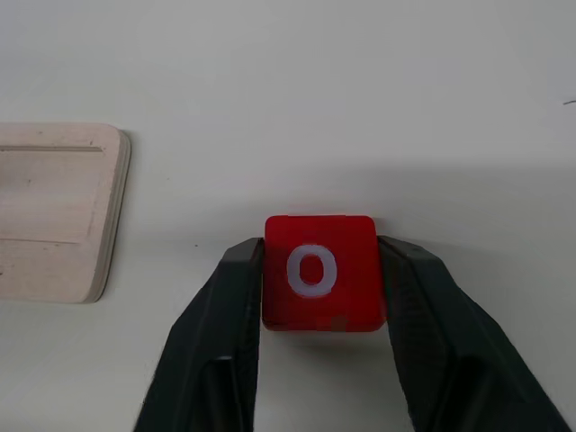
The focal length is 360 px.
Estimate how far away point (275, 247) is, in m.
0.10
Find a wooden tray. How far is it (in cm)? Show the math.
Location: (63, 171)
Endpoints: (65, 123), (65, 301)
Apparent span = 301 - 123 = 178 px
True span ≈ 6.6 cm
Depth = focal length * true span / apparent span = 360 * 6.6 / 178 = 13.3 cm
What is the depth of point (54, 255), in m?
0.12
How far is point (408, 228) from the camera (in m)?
0.12
